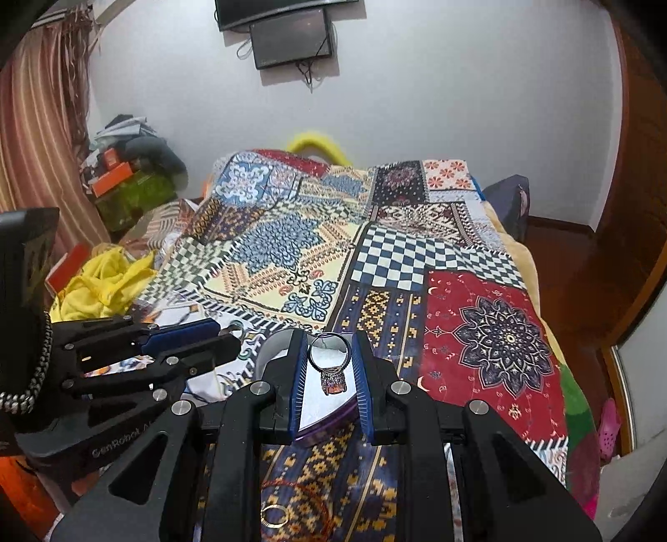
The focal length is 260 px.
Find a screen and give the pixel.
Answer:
(291, 37)

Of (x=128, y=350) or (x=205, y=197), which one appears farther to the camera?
(x=205, y=197)

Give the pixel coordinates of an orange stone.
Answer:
(332, 377)

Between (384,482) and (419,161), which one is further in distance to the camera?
(419,161)

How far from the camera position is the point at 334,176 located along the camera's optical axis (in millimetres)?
689

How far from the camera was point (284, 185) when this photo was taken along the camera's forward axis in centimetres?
57.7

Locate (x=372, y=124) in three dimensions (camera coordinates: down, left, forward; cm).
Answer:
(-78.0, -24.1, 114.5)

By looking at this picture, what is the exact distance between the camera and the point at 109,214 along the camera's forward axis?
3.991 feet

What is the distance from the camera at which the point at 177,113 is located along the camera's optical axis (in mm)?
1187

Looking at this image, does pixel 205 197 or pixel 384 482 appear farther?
pixel 205 197

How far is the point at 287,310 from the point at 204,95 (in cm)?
153.0

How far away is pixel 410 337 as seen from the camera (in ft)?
0.743

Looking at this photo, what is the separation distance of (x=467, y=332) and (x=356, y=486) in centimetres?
16.6

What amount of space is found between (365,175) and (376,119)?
670 mm

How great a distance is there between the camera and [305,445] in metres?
0.163

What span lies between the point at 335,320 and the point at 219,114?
150.0 centimetres

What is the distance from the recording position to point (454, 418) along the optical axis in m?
0.063

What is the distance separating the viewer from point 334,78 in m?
1.005

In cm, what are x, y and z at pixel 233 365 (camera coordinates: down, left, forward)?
(8.8, 9.1, 23.4)
